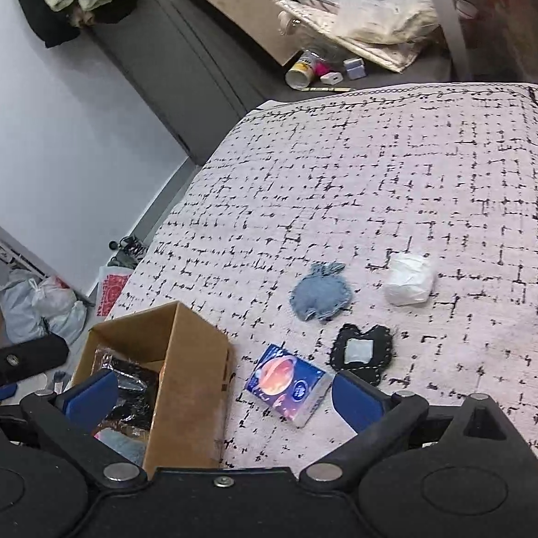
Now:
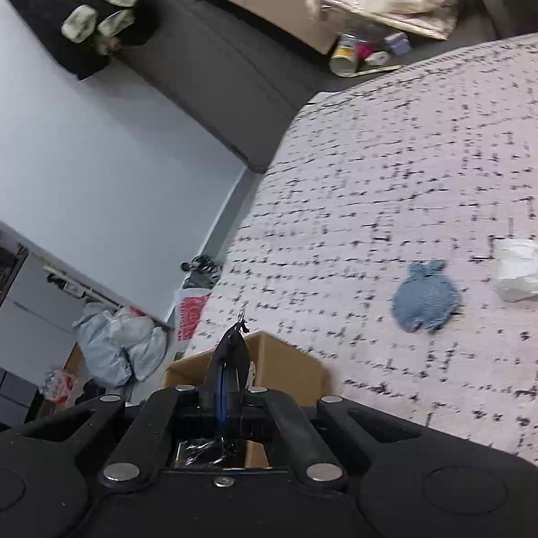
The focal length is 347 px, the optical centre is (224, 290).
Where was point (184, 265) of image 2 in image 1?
[112, 244]
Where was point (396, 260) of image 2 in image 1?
[301, 258]
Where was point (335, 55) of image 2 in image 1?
[293, 68]
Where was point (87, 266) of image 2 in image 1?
[20, 231]
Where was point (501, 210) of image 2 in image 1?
[404, 229]
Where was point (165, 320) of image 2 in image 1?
[87, 295]
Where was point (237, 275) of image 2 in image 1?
[160, 256]
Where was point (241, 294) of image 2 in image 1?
[161, 273]
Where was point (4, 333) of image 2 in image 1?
out of view
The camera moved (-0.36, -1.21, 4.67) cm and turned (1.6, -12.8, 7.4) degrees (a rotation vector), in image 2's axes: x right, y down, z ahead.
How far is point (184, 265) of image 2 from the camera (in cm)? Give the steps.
Same point in image 1: (112, 244)
Lens distortion: small
Corrected for the turn = (112, 244) rotated by (-1.6, 12.8, -7.4) degrees = (189, 265)
Parallax in x = 189 - 184 = 5 px, too small to triangulate
Depth ≈ 152.2 cm
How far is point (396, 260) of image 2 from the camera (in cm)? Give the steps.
Same point in image 1: (301, 258)
Lens distortion: too large to triangulate
Depth ≈ 31.2 cm
